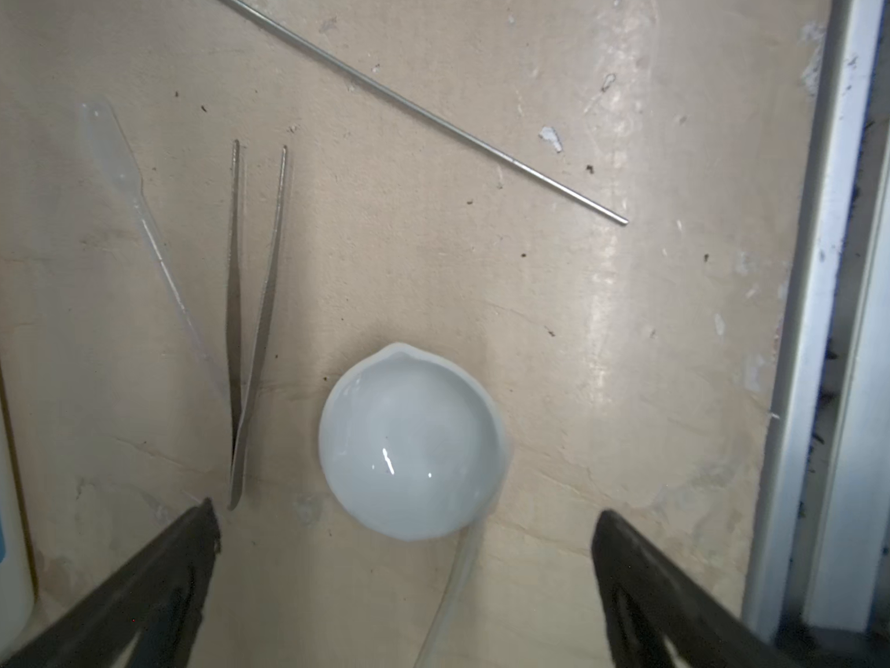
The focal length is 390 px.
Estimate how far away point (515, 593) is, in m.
0.16
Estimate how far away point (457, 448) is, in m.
0.15
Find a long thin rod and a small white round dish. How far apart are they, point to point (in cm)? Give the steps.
Long thin rod: at (231, 3), depth ~ 14.2 cm
Small white round dish: at (412, 442), depth ~ 14.9 cm
Difference in the image plane ~ 16.6 cm
Depth difference = 14.9 - 14.2 = 0.7 cm
Straight-line distance = sqrt(difference in the image plane**2 + depth difference**2) = sqrt(16.6**2 + 0.7**2) = 16.6 cm
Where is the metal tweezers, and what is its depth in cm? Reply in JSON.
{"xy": [243, 406], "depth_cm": 16.5}
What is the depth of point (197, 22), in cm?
14.5
